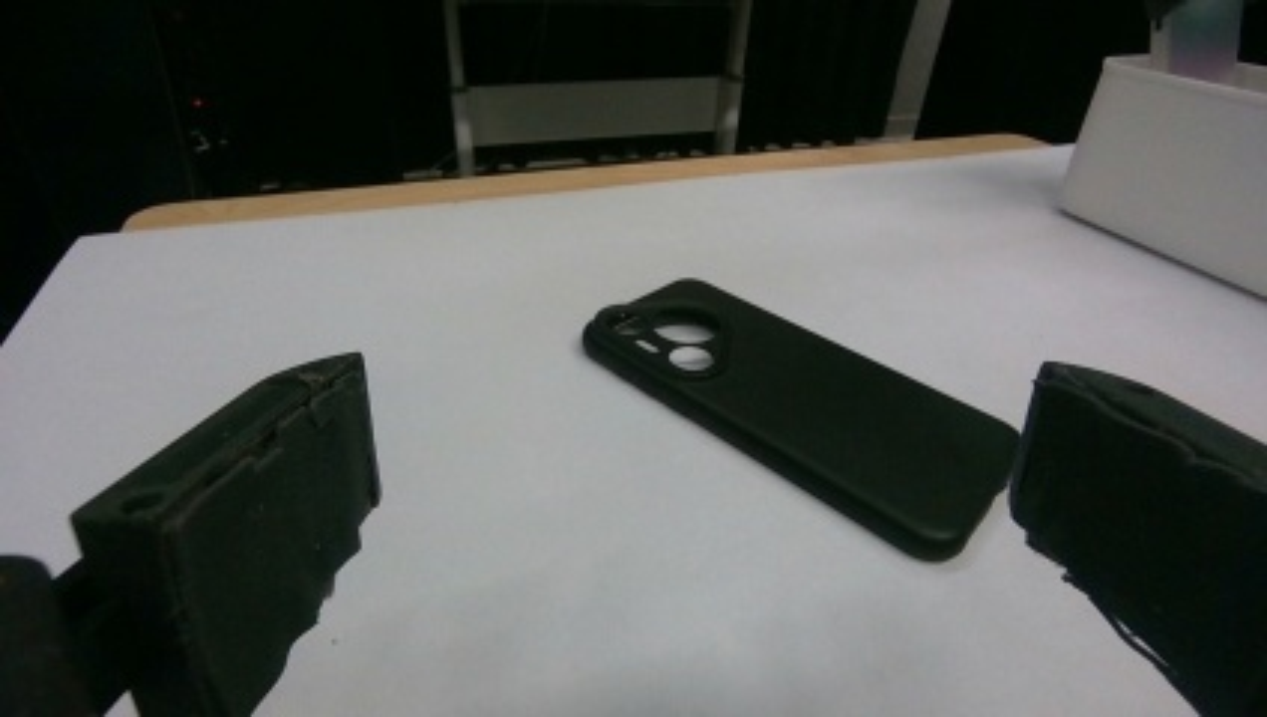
Distance of the long white bin at x=1178, y=165 relative to the black case at x=808, y=410 (cm)?
30.7

What's your best estimate of how long the black case at x=808, y=410 is (cm)?
15.9

